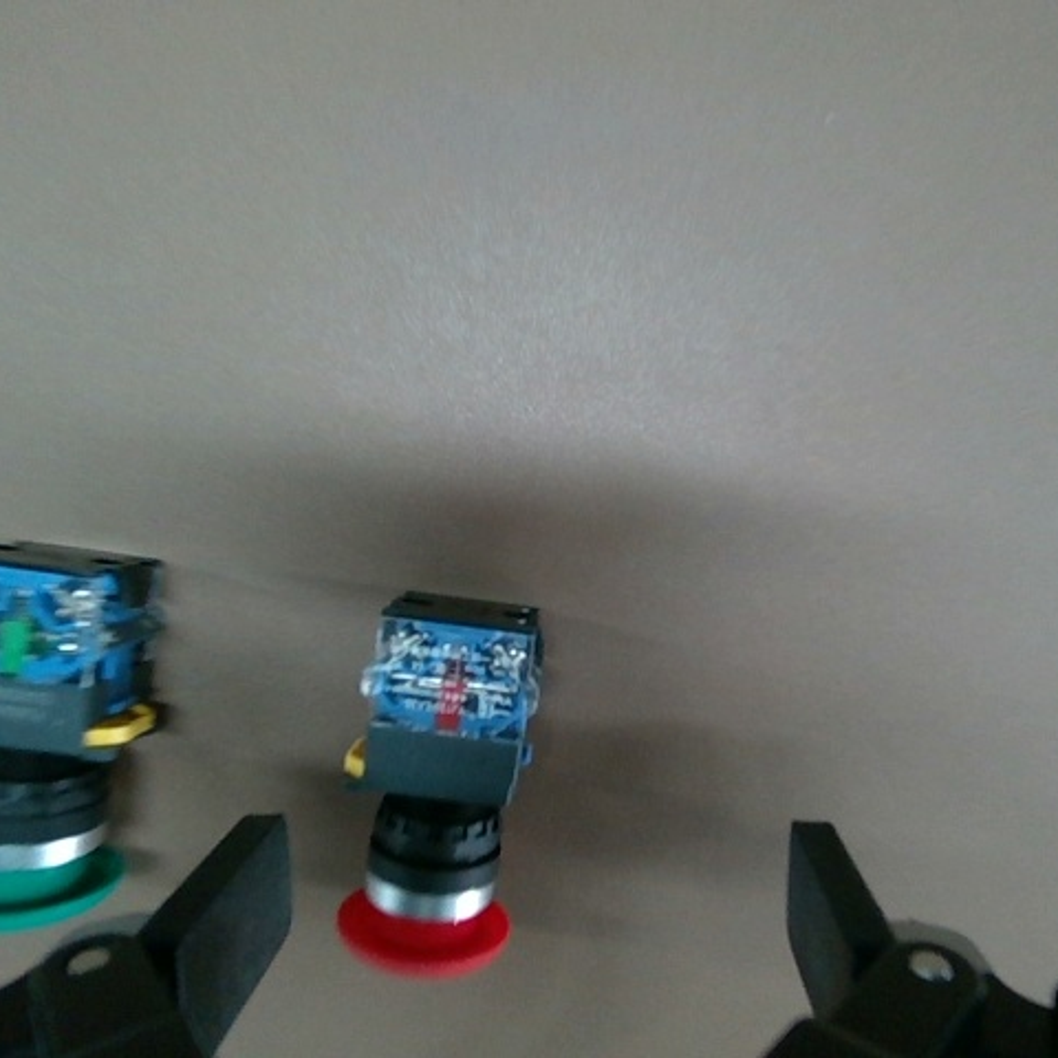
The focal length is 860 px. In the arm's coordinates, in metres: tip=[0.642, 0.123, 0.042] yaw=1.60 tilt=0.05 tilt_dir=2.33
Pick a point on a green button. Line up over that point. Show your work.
Green button: pixel (27, 748)
Spot straight below the gripper: (550, 763)
Error right in the picture ≈ -0.106 m
Error up in the picture ≈ 0.016 m
Picture right, in the arm's axes = (cos(yaw), sin(yaw)) = (cos(1.60), sin(1.60)) = (-0.029, 1.000)
Picture up, in the arm's axes = (-sin(yaw), cos(yaw)) = (-1.000, -0.029)
Move = error right · picture right + error up · picture up = -0.106 · (-0.029, 1.000) + 0.016 · (-1.000, -0.029) = (-0.013, -0.106) m
Goal = tip + move = (0.642, 0.123) + (-0.013, -0.106) = (0.629, 0.017) m
Length of the move = √((-0.013)² + (-0.106)²) = 0.107 m
Already lined up (within 0.02 m)? 0.107 ≥ 0.02, so no
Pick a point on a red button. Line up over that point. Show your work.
Red button: pixel (446, 772)
Spot straight below the gripper: (550, 763)
Error right in the picture ≈ -0.022 m
Error up in the picture ≈ 0.009 m
Picture right, in the arm's axes = (cos(yaw), sin(yaw)) = (cos(1.60), sin(1.60)) = (-0.029, 1.000)
Picture up, in the arm's axes = (-sin(yaw), cos(yaw)) = (-1.000, -0.029)
Move = error right · picture right + error up · picture up = -0.022 · (-0.029, 1.000) + 0.009 · (-1.000, -0.029) = (-0.008, -0.022) m
Goal = tip + move = (0.642, 0.123) + (-0.008, -0.022) = (0.634, 0.101) m
Length of the move = √((-0.008)² + (-0.022)²) = 0.023 m
Already lined up (within 0.02 m)? 0.023 ≥ 0.02, so no
